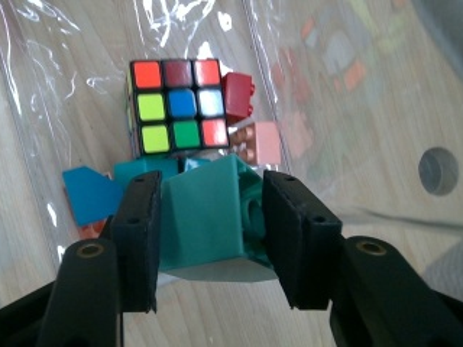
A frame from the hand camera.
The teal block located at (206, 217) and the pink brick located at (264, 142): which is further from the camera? pink brick
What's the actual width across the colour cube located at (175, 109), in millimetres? 55
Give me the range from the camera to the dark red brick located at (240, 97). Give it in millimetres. 222
